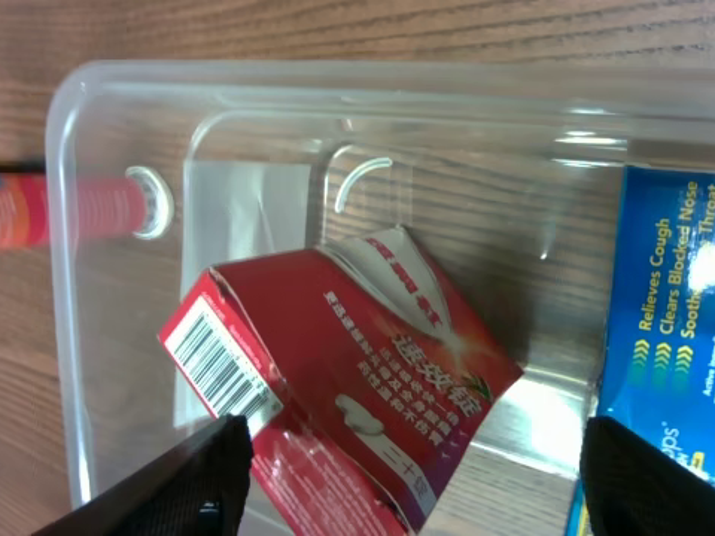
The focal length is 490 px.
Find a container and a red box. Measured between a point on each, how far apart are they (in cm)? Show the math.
Container: pixel (309, 154), depth ≈ 19.9 cm
Red box: pixel (328, 341), depth ≈ 11.6 cm
Offset across the image ≈ 6.8 cm
Depth offset = 19.9 − 11.6 = 8.3 cm
Straight-line distance = √(offset across the image² + depth offset²) = √(6.8² + 8.3²) = 10.7 cm
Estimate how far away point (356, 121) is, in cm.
18.8
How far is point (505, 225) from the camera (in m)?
0.172
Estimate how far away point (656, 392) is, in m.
0.127
